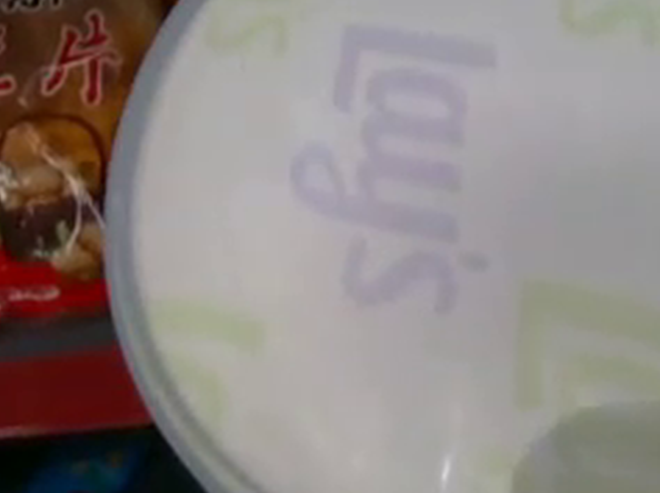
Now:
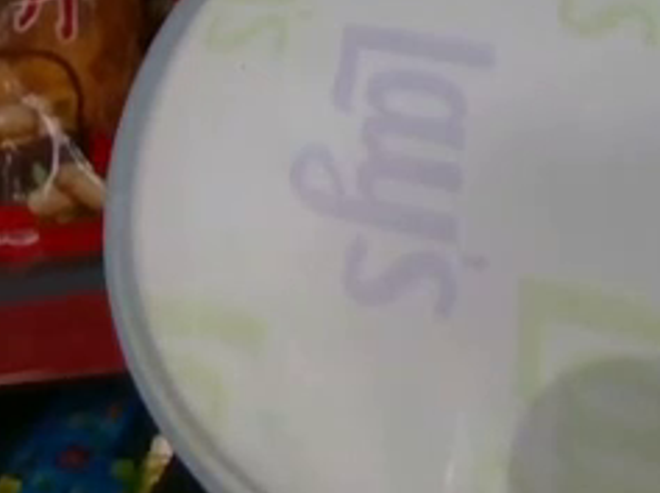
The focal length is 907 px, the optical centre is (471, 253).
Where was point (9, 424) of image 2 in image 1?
[15, 476]
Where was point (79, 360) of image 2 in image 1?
[89, 414]
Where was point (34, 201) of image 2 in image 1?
[57, 259]
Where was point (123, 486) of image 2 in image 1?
out of view
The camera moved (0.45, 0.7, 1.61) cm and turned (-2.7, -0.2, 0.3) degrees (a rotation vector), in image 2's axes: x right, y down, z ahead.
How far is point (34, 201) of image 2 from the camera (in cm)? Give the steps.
In image 1: (57, 259)
Lens distortion: small
Without the rotation = (57, 259) rotated by (2.7, 0.2, -0.3) degrees = (60, 218)
Shift in x = 60 - 34 = 26 px
Pixels from centre = 60 - 471 = -411 px
Depth = (focal length * move right - pixels from centre * move ahead) / shift = (907 * 0.45 - (-411) * 1.61) / 26 = (408.15 - (-661.71)) / 26 = 1069.86 / 26 = 41.1 cm
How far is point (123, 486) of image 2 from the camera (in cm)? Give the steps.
In image 1: out of view, so can't triangulate
Depth ~ 80.4 cm
